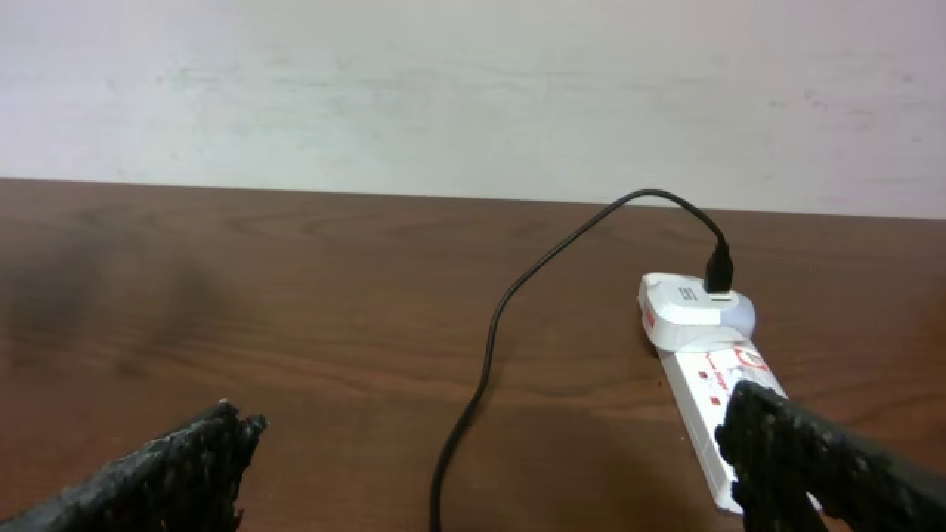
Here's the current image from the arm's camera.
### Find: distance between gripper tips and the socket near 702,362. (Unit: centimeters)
27.6 centimeters

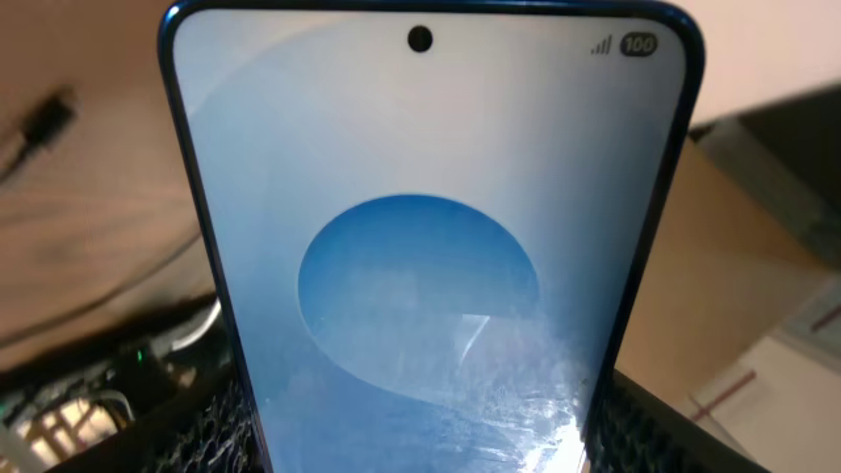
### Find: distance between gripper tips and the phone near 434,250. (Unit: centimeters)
3.6 centimeters

